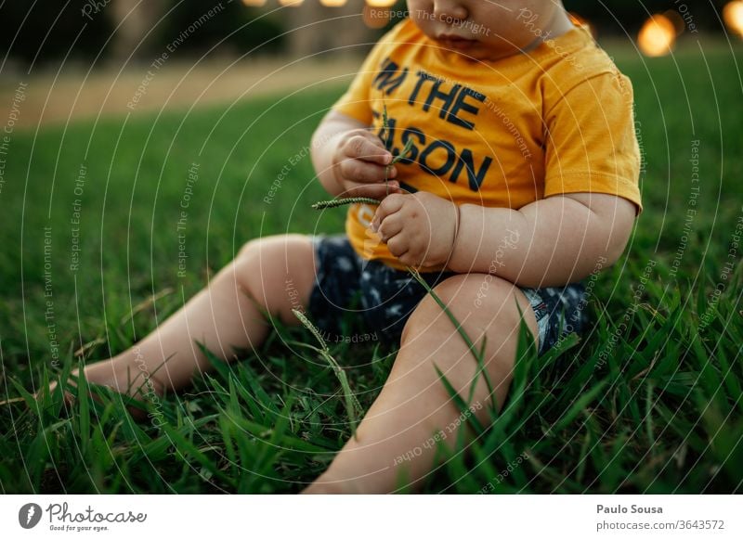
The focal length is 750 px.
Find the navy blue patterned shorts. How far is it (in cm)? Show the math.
Location: (399, 293)
Edges: (313, 288), (583, 315)
Apparent size = sqrt((583 - 313)^2 + (315 - 288)^2) = 271 px
Real size: about 20.8 cm
Distance from the camera = focal length * real size / apparent size = 750 * 20.8 / 271 = 57.6 cm
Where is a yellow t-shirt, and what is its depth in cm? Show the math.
Location: (497, 122)
Edges: (335, 109), (633, 125)
Apparent size = sqrt((633 - 335)^2 + (125 - 109)^2) = 298 px
Real size: about 20.6 cm
Distance from the camera = focal length * real size / apparent size = 750 * 20.6 / 298 = 51.8 cm
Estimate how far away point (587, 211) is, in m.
0.488
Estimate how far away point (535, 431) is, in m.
0.480
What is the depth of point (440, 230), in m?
0.482
